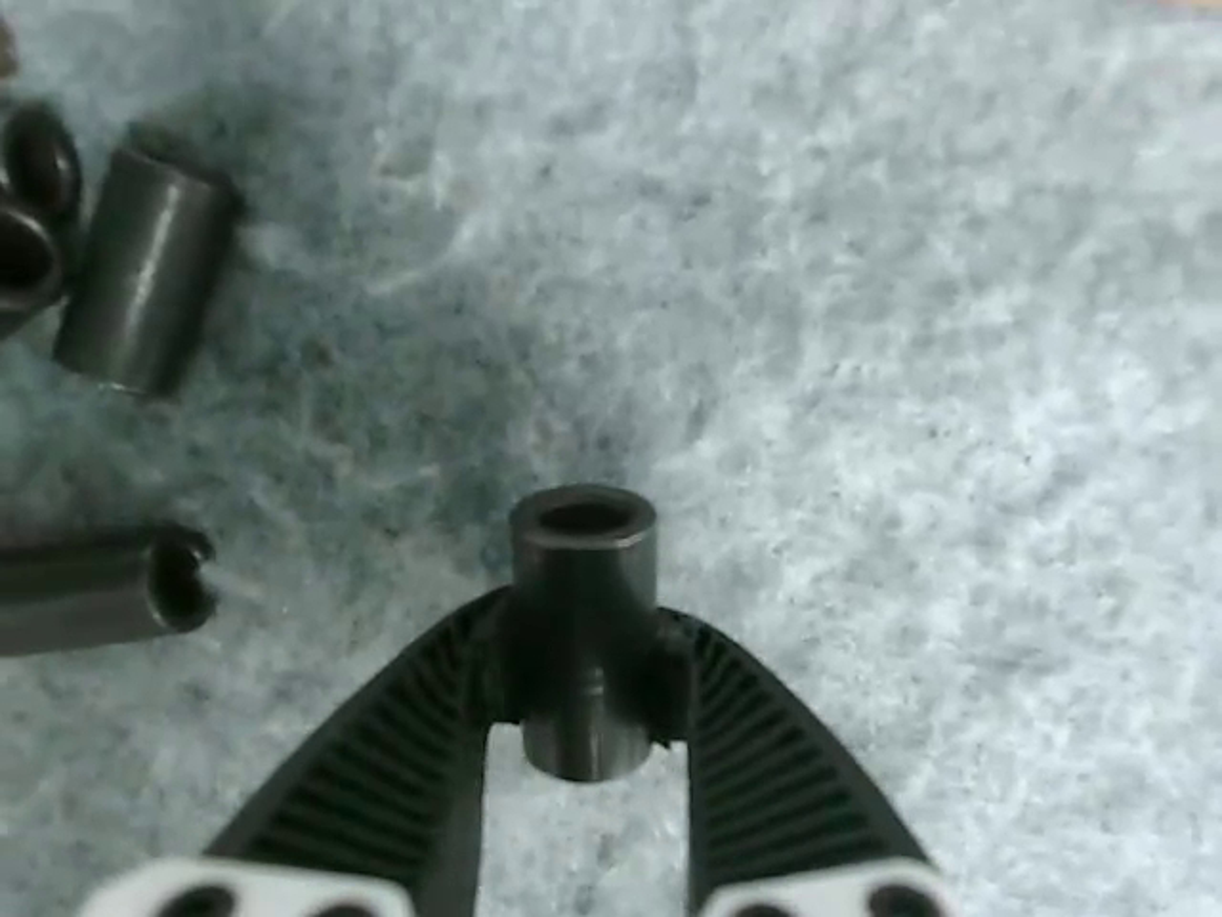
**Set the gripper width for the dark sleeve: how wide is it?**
2.0 cm

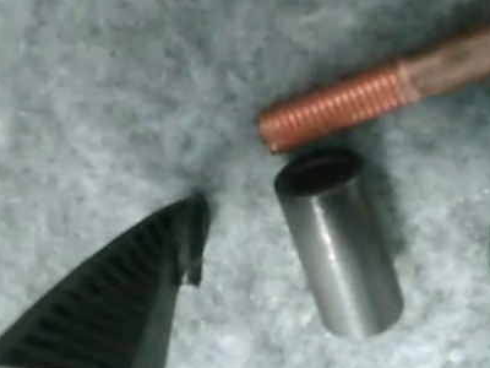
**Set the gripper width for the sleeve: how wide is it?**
1.8 cm

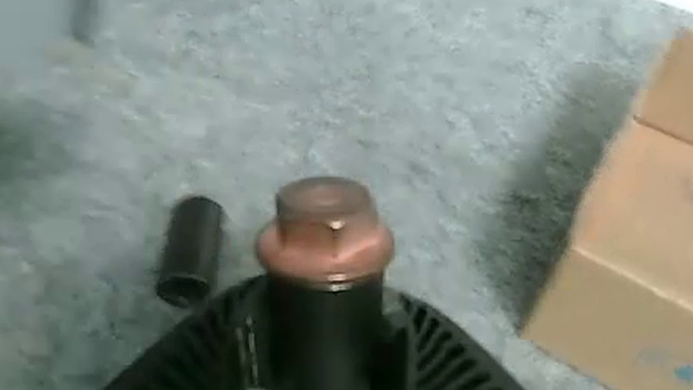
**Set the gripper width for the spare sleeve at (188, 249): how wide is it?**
1.7 cm

